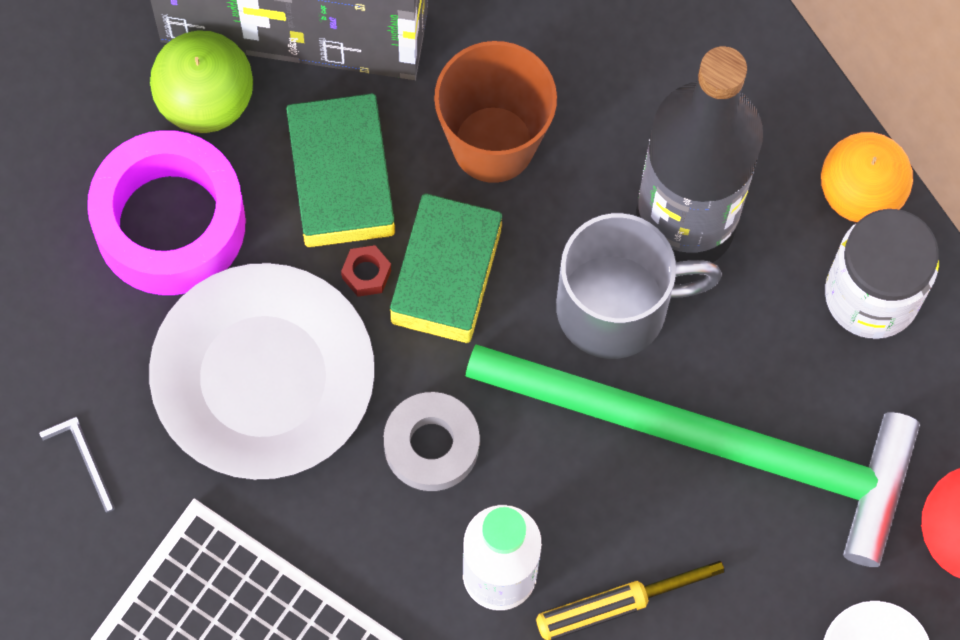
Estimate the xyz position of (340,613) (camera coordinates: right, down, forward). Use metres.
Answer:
(-0.099, 0.209, 1.996)

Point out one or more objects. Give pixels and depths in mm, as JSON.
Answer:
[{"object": "hammer", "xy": [730, 442], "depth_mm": 2028}, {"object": "jar", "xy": [882, 273], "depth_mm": 1988}]

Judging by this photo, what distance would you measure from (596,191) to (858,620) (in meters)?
0.38

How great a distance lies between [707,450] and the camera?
6.680 feet

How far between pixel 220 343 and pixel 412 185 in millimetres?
189

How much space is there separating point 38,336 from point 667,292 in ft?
1.53

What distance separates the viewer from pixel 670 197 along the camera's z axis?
1963mm

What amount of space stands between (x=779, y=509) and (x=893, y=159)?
0.27 metres

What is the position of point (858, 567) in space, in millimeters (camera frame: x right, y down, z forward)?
(273, 179, 2028)

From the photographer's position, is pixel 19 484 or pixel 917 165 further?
pixel 917 165

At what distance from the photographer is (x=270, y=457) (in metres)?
2.03

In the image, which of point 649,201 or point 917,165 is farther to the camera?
point 917,165

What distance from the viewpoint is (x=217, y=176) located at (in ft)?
6.76

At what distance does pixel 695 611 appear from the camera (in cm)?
201.6

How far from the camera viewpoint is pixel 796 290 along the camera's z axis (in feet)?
6.86

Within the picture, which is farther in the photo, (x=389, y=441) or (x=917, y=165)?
(x=917, y=165)

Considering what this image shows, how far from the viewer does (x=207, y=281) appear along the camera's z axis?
2.06 meters

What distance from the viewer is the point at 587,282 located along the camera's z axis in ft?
6.84
